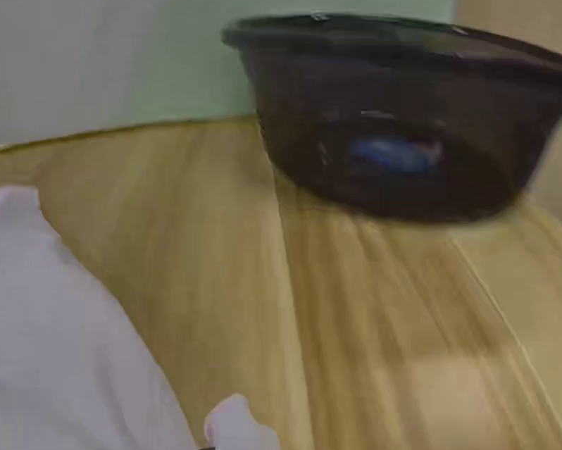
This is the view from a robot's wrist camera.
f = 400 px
The point at [552, 325] has a depth from the camera of 23.2 cm.
Given the point at [547, 42] and the point at [347, 339], the farther one from the lens is the point at [547, 42].
The distance between the lens and the point at [367, 237] is 32.0 cm.
